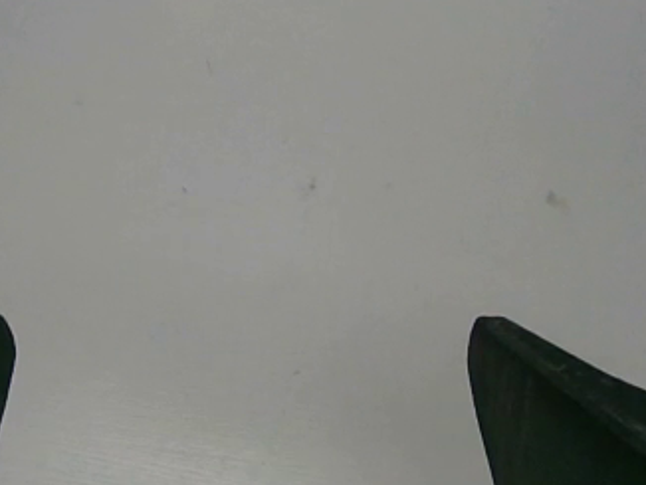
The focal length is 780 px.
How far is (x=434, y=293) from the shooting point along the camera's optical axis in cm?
56.5

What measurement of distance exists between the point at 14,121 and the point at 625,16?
1.753 ft

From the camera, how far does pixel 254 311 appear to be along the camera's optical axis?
53.8 centimetres

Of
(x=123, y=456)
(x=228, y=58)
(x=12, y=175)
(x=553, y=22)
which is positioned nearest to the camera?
(x=123, y=456)

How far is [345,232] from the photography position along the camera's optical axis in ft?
1.89

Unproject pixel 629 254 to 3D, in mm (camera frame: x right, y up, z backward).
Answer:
(232, -9, -605)

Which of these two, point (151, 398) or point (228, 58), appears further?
point (228, 58)

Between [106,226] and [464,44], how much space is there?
340mm

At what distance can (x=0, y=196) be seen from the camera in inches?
21.32

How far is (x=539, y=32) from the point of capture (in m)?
0.69

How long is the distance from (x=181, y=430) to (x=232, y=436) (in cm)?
3.4

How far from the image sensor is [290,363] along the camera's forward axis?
0.53 metres

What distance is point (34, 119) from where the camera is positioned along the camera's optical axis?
572 mm

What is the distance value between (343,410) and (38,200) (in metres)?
0.26

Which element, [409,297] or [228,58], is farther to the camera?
[228,58]

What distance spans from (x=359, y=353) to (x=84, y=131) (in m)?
0.26

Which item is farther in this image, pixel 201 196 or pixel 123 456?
pixel 201 196

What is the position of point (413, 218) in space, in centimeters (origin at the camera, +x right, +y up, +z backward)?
(6.7, 1.8, -58.9)

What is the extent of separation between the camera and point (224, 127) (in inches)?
23.43

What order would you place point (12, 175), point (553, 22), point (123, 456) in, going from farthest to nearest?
point (553, 22)
point (12, 175)
point (123, 456)

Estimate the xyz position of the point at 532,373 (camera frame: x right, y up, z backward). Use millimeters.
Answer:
(31, -19, -117)

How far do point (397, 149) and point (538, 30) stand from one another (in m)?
0.19

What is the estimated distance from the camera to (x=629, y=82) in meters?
0.68
